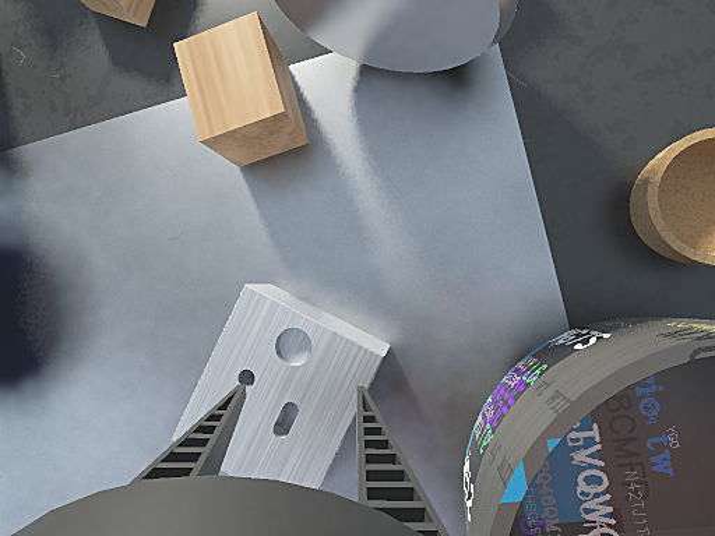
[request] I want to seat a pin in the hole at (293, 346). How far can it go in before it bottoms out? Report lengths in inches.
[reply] Roughly 0.2 inches
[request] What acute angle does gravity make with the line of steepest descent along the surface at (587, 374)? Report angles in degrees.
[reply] Roughly 0°
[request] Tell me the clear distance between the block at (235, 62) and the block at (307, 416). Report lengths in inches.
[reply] Roughly 2.1 inches
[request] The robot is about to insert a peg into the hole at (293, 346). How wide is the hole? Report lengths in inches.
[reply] Roughly 0.5 inches
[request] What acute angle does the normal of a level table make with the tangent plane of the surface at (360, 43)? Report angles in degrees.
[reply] Roughly 0°
